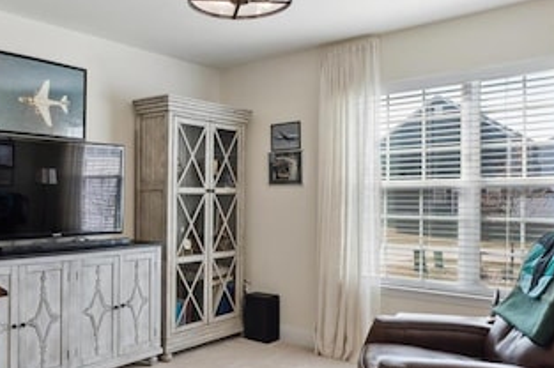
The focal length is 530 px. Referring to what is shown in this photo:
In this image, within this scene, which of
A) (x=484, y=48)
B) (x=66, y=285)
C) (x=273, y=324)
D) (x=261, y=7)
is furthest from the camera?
(x=273, y=324)

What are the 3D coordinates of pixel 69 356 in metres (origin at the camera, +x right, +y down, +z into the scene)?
(-1.30, 1.08, 3.12)

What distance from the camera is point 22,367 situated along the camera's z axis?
9.37ft

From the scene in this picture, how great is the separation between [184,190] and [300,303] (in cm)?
137

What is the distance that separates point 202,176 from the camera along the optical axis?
14.1 ft

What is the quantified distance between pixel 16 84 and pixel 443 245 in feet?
10.4

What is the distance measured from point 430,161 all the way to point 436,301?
1004mm

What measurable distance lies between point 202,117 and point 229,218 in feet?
3.04

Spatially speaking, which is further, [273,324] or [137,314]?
[273,324]

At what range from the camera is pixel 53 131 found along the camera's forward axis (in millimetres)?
3587

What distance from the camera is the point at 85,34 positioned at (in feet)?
12.6

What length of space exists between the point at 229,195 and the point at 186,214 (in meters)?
0.55

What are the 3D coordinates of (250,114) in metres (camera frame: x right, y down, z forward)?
(-0.26, -0.62, 4.77)

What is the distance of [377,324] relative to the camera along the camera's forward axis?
271 cm

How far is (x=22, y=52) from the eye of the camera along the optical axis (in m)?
3.44

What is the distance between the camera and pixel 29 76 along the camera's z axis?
344 centimetres

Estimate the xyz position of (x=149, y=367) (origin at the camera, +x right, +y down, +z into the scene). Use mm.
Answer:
(-917, 1310, 3624)

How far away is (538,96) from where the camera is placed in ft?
12.0

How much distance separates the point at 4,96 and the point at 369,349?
2.72 metres

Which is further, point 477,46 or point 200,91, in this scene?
point 200,91

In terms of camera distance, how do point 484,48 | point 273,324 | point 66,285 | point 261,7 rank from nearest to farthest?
point 261,7 → point 66,285 → point 484,48 → point 273,324

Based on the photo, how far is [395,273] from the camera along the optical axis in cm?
411
